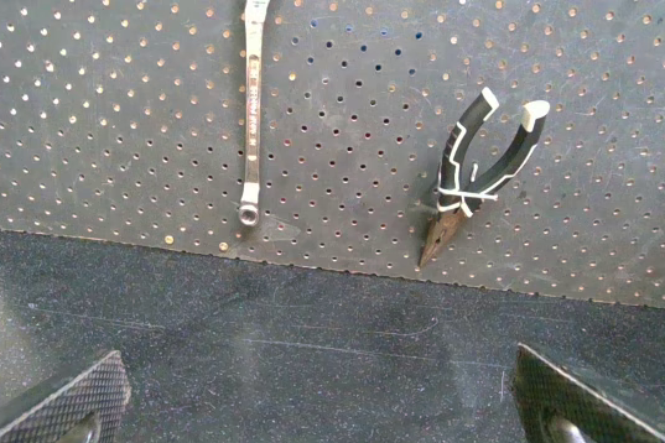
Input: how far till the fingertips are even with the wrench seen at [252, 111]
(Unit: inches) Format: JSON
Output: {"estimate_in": 9.5}
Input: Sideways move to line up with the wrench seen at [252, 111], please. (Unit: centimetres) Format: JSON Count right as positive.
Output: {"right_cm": -6.0}
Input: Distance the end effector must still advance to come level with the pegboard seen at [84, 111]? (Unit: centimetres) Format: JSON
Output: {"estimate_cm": 25.6}
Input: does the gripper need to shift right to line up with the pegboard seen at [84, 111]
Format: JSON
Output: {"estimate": false}
